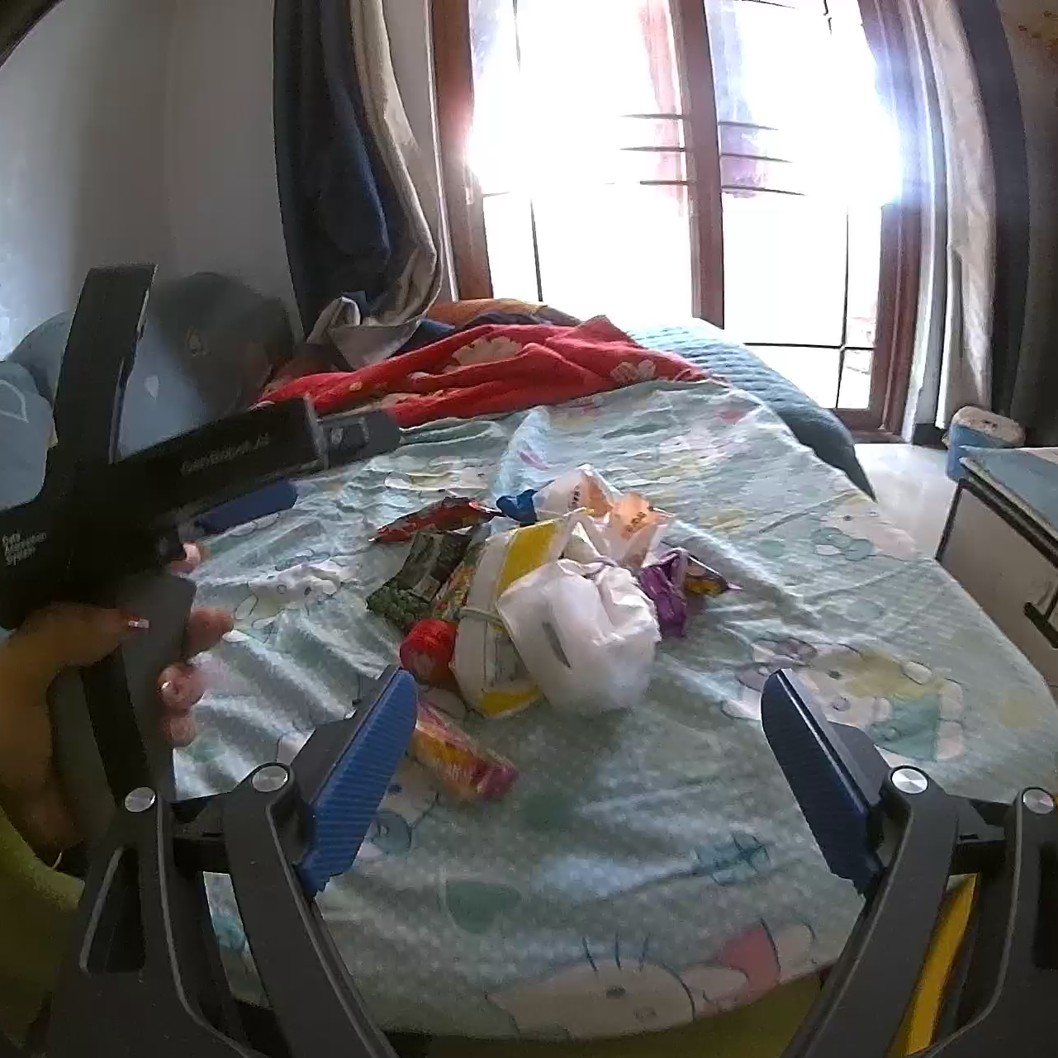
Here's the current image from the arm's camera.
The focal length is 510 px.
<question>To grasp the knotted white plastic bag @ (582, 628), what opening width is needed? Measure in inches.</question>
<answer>2.3 in</answer>
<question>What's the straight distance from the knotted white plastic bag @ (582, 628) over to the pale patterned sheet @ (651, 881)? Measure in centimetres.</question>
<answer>10.3 cm</answer>
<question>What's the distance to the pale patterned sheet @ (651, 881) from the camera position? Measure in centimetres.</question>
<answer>15.9 cm</answer>
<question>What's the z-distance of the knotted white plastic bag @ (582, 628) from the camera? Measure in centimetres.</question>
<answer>18.5 cm</answer>
